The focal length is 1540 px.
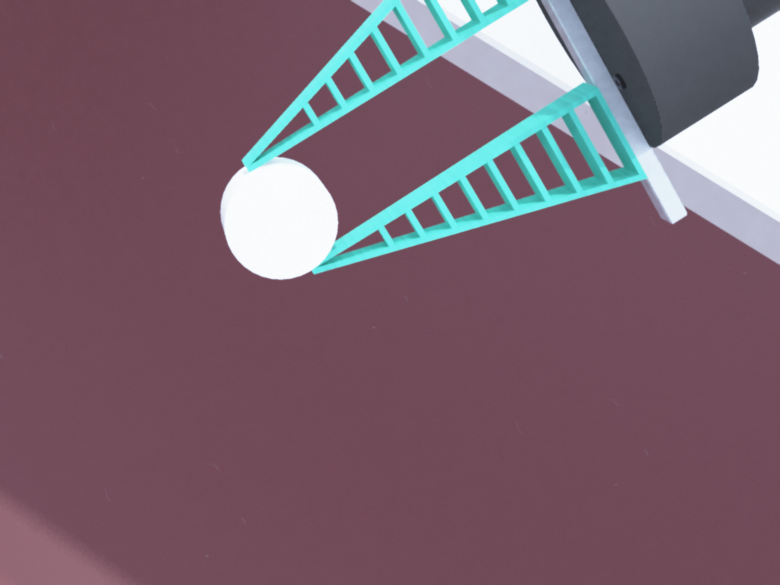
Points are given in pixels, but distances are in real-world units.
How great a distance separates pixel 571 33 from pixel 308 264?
0.10m

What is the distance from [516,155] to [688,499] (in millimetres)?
826

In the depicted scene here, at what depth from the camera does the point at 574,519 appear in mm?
1210

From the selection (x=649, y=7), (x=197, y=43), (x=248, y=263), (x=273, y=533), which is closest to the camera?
(x=649, y=7)

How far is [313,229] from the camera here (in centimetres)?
44.2

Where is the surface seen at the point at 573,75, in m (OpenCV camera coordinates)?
(0.075, -0.089, 0.630)

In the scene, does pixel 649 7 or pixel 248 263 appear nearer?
pixel 649 7

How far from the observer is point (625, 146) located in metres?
0.45

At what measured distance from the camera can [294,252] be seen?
0.44m

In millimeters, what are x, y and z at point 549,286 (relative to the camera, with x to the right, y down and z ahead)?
(134, -5, 1295)

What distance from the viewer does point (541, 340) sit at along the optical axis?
50.10 inches

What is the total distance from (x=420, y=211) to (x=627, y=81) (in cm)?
87.1

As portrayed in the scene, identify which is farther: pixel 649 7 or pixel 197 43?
pixel 197 43

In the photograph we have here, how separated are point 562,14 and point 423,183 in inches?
34.50

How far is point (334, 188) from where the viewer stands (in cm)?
130.8

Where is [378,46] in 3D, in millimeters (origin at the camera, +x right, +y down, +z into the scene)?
(-3, -71, 443)

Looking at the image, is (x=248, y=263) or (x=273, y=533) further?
(x=273, y=533)

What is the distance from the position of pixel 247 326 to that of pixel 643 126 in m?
0.82

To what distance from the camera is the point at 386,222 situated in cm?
45.1

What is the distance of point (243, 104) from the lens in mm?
1331

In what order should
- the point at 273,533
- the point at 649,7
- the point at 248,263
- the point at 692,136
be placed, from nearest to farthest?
the point at 649,7 → the point at 248,263 → the point at 692,136 → the point at 273,533

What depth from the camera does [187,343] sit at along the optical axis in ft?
4.04
